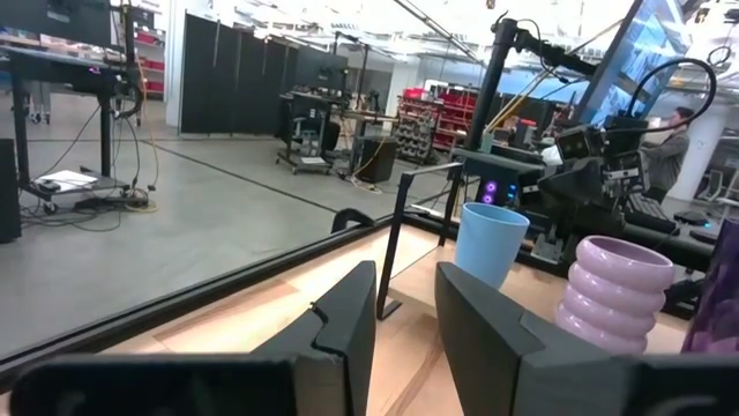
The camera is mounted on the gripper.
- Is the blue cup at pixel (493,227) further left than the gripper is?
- no
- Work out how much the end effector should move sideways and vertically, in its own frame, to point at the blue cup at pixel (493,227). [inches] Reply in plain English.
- Aligning the claw with the blue cup at pixel (493,227) in the end effector's frame takes 4.9 in right and 4.1 in down.
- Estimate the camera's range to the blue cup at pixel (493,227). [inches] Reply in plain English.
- From the viewpoint of this photo, the blue cup at pixel (493,227) is 16.5 in away.
